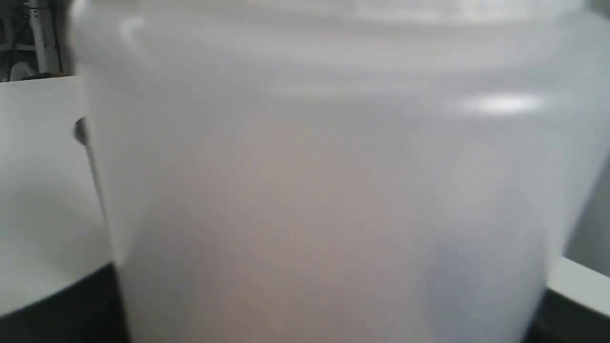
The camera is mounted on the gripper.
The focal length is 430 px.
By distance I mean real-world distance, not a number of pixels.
Measured point to point, the spot at pixel (23, 235) and the spot at pixel (10, 222) are 2.3 cm apart.
In the real scene, the spot at pixel (49, 271) and the spot at pixel (29, 258) are separated by 2.1 cm, point to point.
The range from the camera to the spot at pixel (49, 271) is 28.1 cm.
The spot at pixel (23, 235) sits 31.1 cm from the camera.
